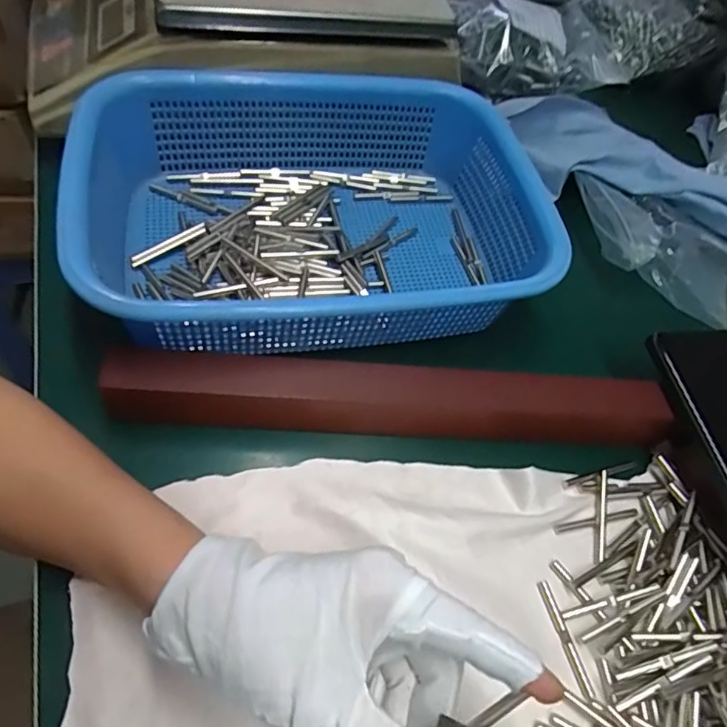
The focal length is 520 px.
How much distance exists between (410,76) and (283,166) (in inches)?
4.62

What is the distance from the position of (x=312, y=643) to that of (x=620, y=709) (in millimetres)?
165

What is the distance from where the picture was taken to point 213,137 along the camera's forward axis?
1.258 ft

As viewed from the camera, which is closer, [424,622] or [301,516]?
[424,622]

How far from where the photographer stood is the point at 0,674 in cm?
34.6

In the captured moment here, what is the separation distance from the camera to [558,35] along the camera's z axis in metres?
0.463

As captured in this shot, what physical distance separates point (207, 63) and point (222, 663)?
0.359 meters

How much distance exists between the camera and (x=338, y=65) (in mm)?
376

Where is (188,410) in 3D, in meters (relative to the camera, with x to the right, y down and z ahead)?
(-0.094, 0.025, 0.281)

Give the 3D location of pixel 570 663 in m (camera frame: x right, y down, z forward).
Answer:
(0.102, 0.148, 0.257)

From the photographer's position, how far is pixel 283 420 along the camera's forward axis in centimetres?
29.8

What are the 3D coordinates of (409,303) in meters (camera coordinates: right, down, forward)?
(0.024, -0.032, 0.276)

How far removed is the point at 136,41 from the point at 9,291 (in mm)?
571

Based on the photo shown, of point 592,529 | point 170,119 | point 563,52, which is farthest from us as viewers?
point 563,52

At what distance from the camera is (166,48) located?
343 mm

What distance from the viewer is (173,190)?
0.385 m

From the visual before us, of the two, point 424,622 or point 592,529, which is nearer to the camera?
point 424,622

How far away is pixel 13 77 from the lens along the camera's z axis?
0.518 metres

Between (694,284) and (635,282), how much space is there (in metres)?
0.048

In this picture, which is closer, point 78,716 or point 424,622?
point 424,622

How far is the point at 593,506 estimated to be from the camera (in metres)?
0.303

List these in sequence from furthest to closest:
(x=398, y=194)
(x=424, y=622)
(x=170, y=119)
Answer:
(x=398, y=194), (x=170, y=119), (x=424, y=622)

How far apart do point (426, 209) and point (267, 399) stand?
0.741 feet
